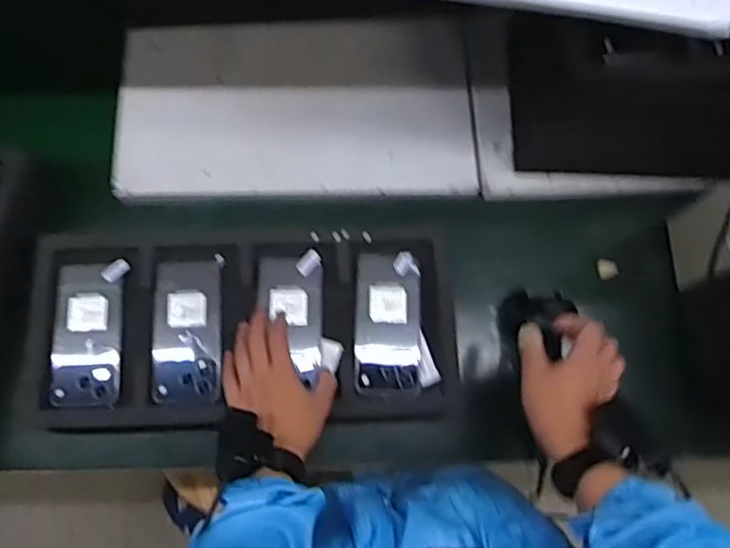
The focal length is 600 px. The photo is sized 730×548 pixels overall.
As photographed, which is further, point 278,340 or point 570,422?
point 278,340

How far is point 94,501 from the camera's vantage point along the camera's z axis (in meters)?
1.30

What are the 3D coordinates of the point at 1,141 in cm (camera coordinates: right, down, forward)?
(-41.8, -15.3, 66.1)

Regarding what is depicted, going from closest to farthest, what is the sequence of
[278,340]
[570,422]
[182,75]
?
[570,422] < [278,340] < [182,75]

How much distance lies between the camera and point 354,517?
1.829 feet

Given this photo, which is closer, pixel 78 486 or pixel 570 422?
pixel 570 422

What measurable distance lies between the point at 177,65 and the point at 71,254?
282 millimetres

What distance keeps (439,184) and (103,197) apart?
41.3 centimetres

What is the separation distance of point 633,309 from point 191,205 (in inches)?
21.52

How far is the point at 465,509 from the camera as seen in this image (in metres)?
0.55

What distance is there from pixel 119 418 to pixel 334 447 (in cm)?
23.7

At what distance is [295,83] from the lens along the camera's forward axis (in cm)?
79.0

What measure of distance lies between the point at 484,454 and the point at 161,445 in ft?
1.32

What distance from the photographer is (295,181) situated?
2.450 feet

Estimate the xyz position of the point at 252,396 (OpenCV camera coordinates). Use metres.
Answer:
(-0.116, 0.125, 0.621)

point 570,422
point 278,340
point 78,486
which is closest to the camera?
point 570,422

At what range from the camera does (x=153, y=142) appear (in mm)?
713

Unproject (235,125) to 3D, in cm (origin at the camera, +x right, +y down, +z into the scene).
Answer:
(-16.2, -18.6, 73.8)

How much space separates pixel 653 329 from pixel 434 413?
0.944 ft

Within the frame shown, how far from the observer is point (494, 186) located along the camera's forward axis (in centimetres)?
77.1

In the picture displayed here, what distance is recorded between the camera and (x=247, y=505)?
48.5 cm

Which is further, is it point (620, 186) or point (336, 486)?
point (620, 186)

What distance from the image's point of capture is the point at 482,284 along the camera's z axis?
0.77 meters
